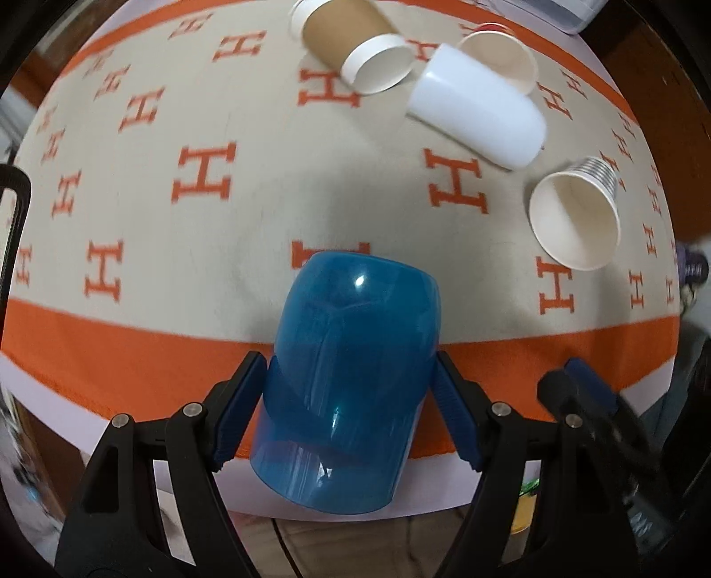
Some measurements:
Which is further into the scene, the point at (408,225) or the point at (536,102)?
The point at (536,102)
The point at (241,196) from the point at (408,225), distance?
10.8 centimetres
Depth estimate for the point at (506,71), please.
15.2 centimetres
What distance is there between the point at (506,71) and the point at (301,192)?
20.6 centimetres
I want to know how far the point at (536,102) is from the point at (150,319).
40.6 centimetres
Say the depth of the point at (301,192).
16.3 centimetres
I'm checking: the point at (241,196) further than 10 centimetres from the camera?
Yep
